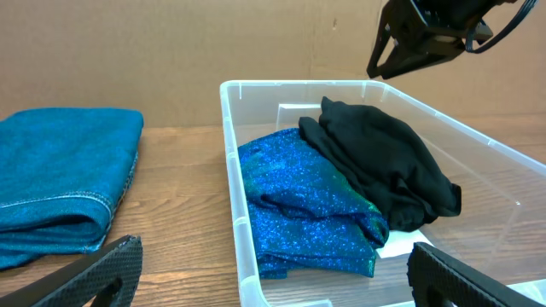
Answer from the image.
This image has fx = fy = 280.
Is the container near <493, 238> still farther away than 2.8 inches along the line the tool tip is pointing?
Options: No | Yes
Yes
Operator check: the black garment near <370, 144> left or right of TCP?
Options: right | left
right
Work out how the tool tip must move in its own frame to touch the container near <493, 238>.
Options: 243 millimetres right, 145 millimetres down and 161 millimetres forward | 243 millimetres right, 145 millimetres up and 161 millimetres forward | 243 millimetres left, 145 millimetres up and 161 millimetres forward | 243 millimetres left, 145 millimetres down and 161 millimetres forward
243 millimetres right, 145 millimetres down and 161 millimetres forward
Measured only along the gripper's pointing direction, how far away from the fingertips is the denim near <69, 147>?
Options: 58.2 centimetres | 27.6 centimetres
27.6 centimetres
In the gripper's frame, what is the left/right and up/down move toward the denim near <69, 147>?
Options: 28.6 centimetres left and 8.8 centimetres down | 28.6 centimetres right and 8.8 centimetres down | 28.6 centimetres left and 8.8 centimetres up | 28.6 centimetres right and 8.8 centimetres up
28.6 centimetres left and 8.8 centimetres down
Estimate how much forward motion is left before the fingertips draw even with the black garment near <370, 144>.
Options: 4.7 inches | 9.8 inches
9.8 inches
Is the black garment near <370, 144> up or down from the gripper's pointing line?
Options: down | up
down
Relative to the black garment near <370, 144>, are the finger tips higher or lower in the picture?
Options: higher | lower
lower
